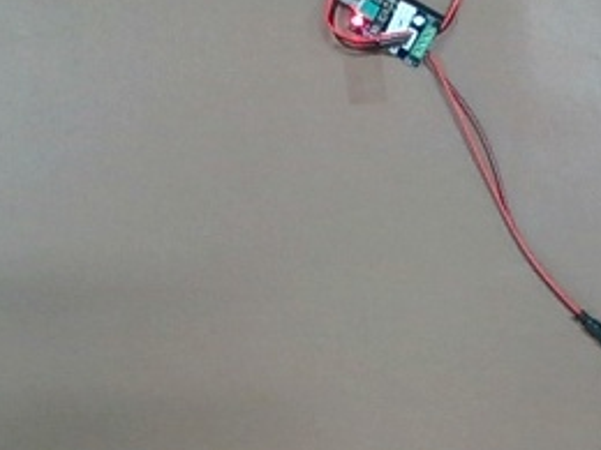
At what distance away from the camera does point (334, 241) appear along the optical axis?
0.57 m

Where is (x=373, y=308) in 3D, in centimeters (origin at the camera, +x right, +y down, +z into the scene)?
(4.7, 5.4, 57.2)

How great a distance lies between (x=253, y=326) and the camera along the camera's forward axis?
22.80 inches

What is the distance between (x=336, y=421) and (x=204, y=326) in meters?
0.10

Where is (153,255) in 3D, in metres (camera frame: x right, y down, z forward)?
(-0.092, 0.020, 0.580)

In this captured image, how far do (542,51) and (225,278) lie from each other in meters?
0.24

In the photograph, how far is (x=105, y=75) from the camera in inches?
22.57

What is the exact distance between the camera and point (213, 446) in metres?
0.59

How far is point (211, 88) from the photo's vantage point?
56.9 cm

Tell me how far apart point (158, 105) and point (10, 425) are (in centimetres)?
23.0

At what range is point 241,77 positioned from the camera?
22.31 inches

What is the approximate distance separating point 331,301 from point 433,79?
15.4 centimetres

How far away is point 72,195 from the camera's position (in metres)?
0.58

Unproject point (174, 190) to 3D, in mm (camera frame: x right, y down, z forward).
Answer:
(-78, -21, 576)

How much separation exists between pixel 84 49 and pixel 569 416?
0.39m

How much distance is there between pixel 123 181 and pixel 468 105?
0.22 m

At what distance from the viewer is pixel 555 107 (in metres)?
0.55

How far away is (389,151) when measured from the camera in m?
0.56
